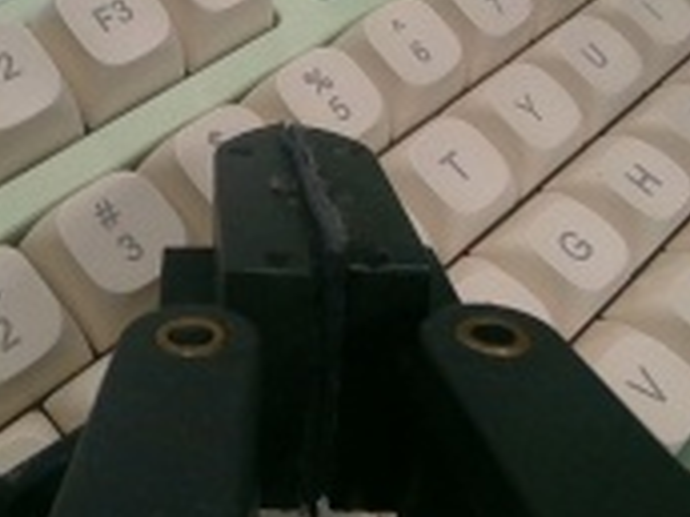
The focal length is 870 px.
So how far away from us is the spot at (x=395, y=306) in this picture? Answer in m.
0.08 m
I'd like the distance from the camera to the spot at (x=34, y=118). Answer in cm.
10 cm
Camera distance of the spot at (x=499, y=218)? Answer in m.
0.13 m
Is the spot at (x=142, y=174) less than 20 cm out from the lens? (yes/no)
yes
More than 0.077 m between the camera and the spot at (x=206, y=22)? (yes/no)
yes
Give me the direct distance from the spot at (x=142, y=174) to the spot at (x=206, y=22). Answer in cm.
3 cm
